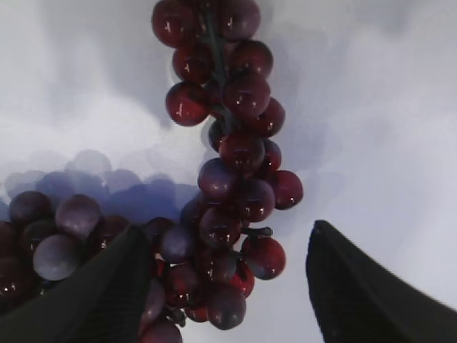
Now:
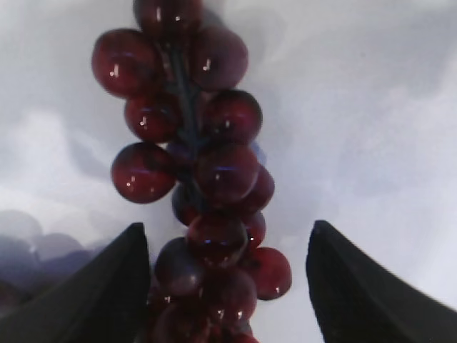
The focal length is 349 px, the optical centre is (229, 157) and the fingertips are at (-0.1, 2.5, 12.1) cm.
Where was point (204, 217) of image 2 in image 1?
[232, 134]
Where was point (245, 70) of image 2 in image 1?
[259, 24]
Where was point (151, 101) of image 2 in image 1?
[191, 50]
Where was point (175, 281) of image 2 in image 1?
[212, 186]
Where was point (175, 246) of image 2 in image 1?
[211, 162]
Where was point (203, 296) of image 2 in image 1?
[234, 200]
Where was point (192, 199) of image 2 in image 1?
[223, 128]
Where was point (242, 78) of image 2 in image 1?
[256, 31]
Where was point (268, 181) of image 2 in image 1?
[280, 108]
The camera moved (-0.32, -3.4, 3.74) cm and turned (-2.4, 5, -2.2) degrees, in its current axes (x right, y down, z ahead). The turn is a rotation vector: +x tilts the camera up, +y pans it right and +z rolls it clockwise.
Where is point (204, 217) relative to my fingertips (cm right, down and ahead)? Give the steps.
Same point in image 1: (232, 134)
Lens distortion: small
Without the rotation = (232, 134) rotated by (2.4, -5, 2.2) degrees = (203, 119)
Disparity in y = 119 − 217 = -98 px
Pixels from centre = 119 − 157 = -38 px
Depth = (focal length × move down − pixels from centre × move ahead) / disparity = (349 × (-3.4) − (-38) × 3.74) / (-98) = (-1186.6 − (-142.12)) / (-98) = -1044.48 / (-98) = 10.7 cm
Right of the camera = (x − centre x) × depth / focal length = (204 − 229) × 10.7 / 349 = -0.8 cm
Down from the camera = (y − centre y) × depth / focal length = (217 − 157) × 10.7 / 349 = 1.8 cm
Offset = (right, down, depth) − fingertips = (-0.8, 1.8, 10.7) − (-0.1, 2.5, 12.1) = (-0.7, -0.7, -1.4) cm
Would the fingertips close on that exact spot? maybe
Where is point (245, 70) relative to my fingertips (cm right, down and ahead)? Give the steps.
Same point in image 1: (259, 24)
Lens distortion: small
Without the rotation = (259, 24) rotated by (2.4, -5, 2.2) degrees = (234, 8)
Disparity in y = 8 − 70 = -62 px
Pixels from centre = 8 − 157 = -149 px
Depth = (focal length × move down − pixels from centre × move ahead) / disparity = (349 × (-3.4) − (-149) × 3.74) / (-62) = (-1186.6 − (-557.26)) / (-62) = -629.34 / (-62) = 10.2 cm
Right of the camera = (x − centre x) × depth / focal length = (245 − 229) × 10.2 / 349 = 0.5 cm
Down from the camera = (y − centre y) × depth / focal length = (70 − 157) × 10.2 / 349 = -2.5 cm
Offset = (right, down, depth) − fingertips = (0.5, -2.5, 10.2) − (-0.1, 2.5, 12.1) = (0.6, -5.0, -1.9) cm
Would the fingertips close on that exact spot? no
